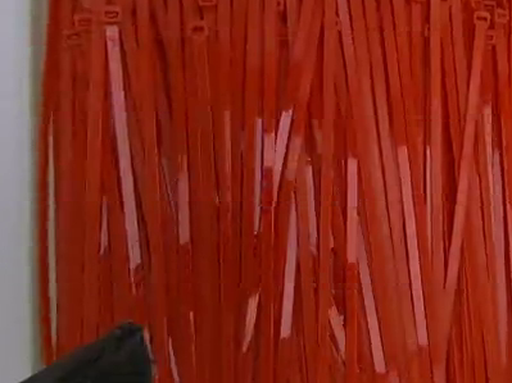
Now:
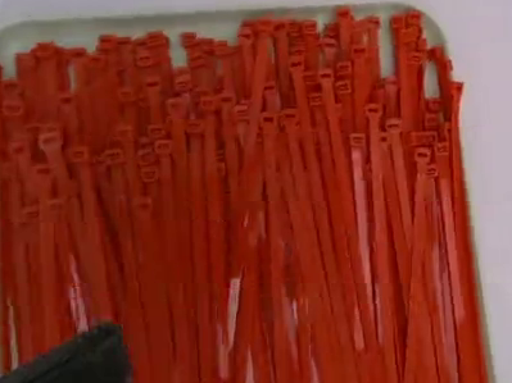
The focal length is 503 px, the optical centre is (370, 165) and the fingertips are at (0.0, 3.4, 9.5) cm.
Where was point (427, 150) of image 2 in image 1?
[486, 14]
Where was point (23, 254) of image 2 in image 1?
[70, 66]
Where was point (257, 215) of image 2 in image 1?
[312, 58]
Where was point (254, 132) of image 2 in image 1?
out of view
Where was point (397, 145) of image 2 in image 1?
[457, 7]
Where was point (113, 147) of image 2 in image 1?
out of view
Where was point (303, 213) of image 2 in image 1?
[359, 60]
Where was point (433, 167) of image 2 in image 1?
[491, 33]
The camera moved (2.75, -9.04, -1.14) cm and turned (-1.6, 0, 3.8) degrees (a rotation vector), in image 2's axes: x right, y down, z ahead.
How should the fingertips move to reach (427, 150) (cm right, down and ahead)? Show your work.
In image 1: (486, 14)
Lens distortion: small
Without the rotation = (486, 14) rotated by (1.6, 0, -3.8) degrees = (476, -9)
Disparity in y = -9 − 150 = -159 px
Pixels from centre = -9 − 165 = -174 px
Depth = (focal length × move down − pixels from centre × move ahead) / disparity = (503 × (-9.04) − (-174) × (-1.14)) / (-159) = (-4547.12 − 198.36) / (-159) = -4745.48 / (-159) = 29.8 cm
Right of the camera = (x − centre x) × depth / focal length = (427 − 370) × 29.8 / 503 = 3.4 cm
Down from the camera = (y − centre y) × depth / focal length = (150 − 165) × 29.8 / 503 = -0.9 cm
Offset = (right, down, depth) − fingertips = (3.4, -0.9, 29.8) − (0.0, 3.4, 9.5) = (3.4, -4.3, 20.3) cm
Would closing now pinch that exact spot? no
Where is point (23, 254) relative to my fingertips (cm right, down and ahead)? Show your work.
In image 1: (70, 66)
Lens distortion: small
Without the rotation = (70, 66) rotated by (1.6, 0, -3.8) degrees = (62, 72)
Disparity in y = 72 − 254 = -182 px
Pixels from centre = 72 − 165 = -93 px
Depth = (focal length × move down − pixels from centre × move ahead) / disparity = (503 × (-9.04) − (-93) × (-1.14)) / (-182) = (-4547.12 − 106.02) / (-182) = -4653.14 / (-182) = 25.6 cm
Right of the camera ≈ -17.9 cm
Down from the camera ≈ 4.6 cm
Offset = (right, down, depth) − fingertips = (-17.9, 4.6, 25.6) − (0.0, 3.4, 9.5) = (-17.9, 1.2, 16.1) cm
Would closing now pinch that exact spot? no
